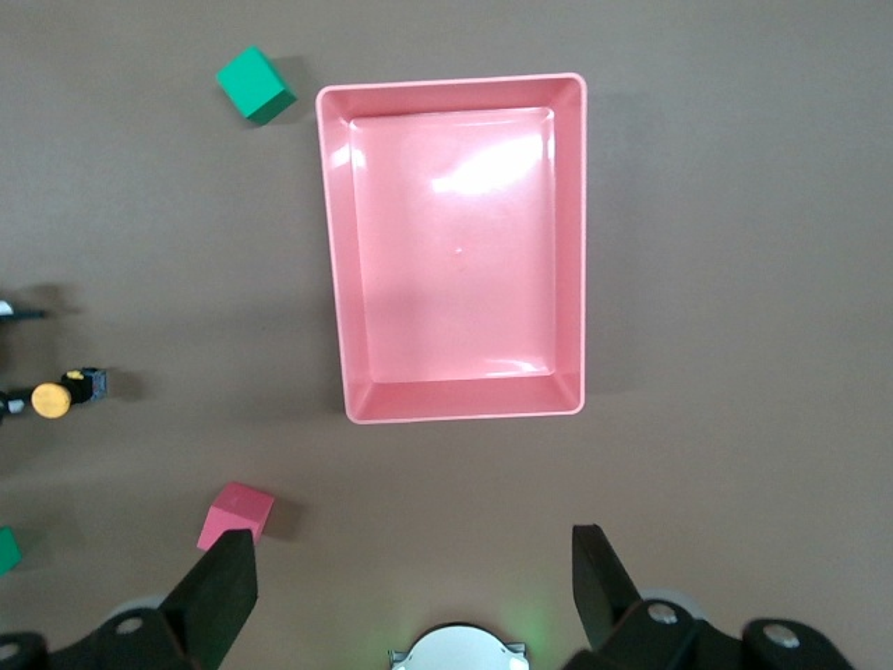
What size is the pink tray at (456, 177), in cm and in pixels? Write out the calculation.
True size ≈ 32.5 cm
Opposite edges: (450, 81), (466, 418)
Size in pixels = sqrt((466 - 450)^2 + (418 - 81)^2) = 337 px
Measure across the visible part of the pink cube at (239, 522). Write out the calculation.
True size ≈ 6.4 cm
Opposite edges: (210, 512), (262, 531)
Size in pixels = sqrt((262 - 210)^2 + (531 - 512)^2) = 55 px
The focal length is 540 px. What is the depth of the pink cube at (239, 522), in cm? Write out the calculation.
Depth = focal length * true size / size in pixels = 540 * 6.4 / 55 = 62.8 cm
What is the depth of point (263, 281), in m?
0.620
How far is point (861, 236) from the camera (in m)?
0.600
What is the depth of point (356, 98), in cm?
50.5
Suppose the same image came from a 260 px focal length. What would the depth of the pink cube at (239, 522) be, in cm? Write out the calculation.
Depth = focal length * true size / size in pixels = 260 * 6.4 / 55 = 30.3 cm
